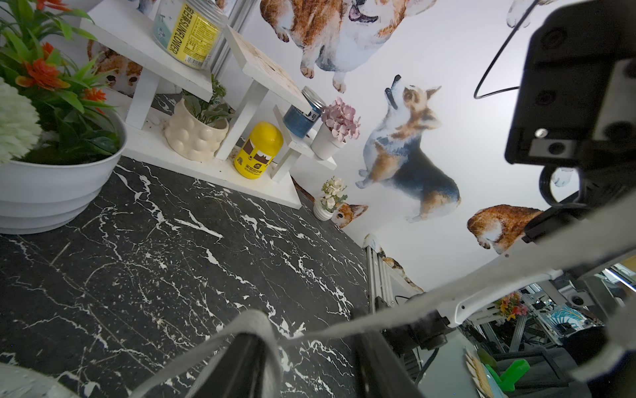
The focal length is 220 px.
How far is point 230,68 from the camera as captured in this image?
0.652 metres

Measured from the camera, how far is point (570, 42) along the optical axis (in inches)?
4.24

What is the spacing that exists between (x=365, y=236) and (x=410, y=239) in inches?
6.00

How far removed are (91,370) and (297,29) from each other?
721 mm

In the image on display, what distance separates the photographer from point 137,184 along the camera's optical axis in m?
0.351

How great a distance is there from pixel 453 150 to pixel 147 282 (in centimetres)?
74.4

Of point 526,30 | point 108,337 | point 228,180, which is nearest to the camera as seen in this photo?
point 108,337

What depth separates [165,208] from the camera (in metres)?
0.357

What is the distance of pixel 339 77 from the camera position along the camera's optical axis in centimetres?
63.0

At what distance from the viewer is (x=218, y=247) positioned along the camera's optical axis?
37.6 cm

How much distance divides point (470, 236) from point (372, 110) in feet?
1.632

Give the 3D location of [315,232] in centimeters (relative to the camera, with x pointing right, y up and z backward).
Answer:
(1.2, -9.8, -61.2)

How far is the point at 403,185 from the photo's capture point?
70.1 cm

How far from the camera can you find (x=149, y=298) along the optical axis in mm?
266

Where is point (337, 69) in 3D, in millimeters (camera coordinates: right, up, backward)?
(74, 327, -624)

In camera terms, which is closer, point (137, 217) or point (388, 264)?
point (137, 217)

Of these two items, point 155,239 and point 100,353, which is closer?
point 100,353

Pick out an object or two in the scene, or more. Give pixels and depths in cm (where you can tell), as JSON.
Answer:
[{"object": "white pot", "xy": [52, 186], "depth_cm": 19.0}, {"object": "lace", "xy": [256, 319]}]
